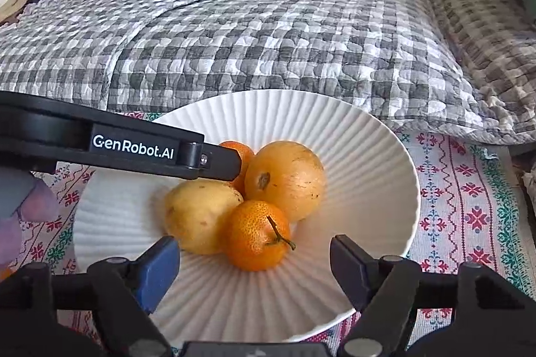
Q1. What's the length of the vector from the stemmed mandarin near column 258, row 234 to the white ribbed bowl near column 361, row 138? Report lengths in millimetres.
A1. 104

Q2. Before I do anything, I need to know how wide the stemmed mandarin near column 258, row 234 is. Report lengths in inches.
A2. 1.5

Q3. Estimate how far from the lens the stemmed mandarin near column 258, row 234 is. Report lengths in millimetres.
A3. 187

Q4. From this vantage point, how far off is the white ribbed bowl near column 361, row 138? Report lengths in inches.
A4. 9.5

